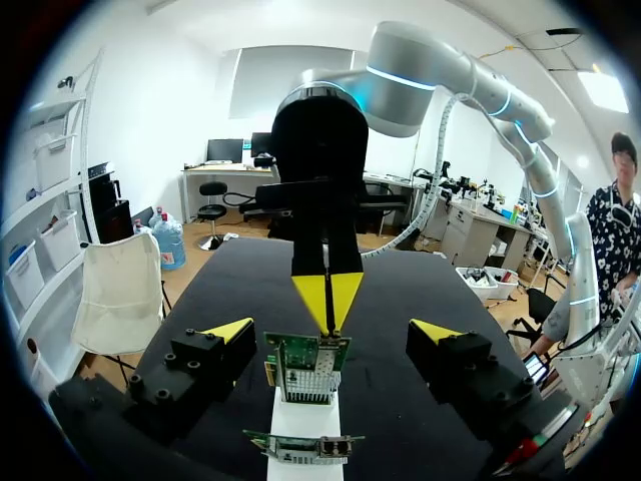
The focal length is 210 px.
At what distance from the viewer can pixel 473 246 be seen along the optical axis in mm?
1630

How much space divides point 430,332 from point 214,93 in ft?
11.64

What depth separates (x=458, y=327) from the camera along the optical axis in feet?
1.15

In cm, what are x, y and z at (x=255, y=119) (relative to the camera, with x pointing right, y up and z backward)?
(-104.3, 176.0, -244.8)

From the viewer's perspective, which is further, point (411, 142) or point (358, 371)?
point (411, 142)

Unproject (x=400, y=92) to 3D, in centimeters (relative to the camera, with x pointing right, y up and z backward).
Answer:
(7.5, 16.3, -17.3)

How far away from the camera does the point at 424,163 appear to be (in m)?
2.68

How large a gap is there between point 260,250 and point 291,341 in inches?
16.88

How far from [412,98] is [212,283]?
0.47 meters

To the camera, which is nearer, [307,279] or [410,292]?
[307,279]

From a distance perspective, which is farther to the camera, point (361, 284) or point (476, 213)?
point (476, 213)

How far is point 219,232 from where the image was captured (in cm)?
226.2

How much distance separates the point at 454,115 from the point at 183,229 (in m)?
4.03

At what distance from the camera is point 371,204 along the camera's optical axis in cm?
17.0

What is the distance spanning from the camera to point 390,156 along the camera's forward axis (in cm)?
265.5

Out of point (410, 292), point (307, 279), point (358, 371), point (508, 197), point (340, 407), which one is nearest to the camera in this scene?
point (307, 279)

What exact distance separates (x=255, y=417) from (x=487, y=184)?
329.7 centimetres

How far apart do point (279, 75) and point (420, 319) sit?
3.19 meters

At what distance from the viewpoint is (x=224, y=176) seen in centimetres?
262.0

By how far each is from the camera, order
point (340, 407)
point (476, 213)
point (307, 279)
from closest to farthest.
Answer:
point (307, 279) → point (340, 407) → point (476, 213)

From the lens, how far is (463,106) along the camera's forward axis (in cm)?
214.6

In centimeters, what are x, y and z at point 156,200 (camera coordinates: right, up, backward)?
(-192.5, 49.2, -171.4)

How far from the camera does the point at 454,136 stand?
2.38 m
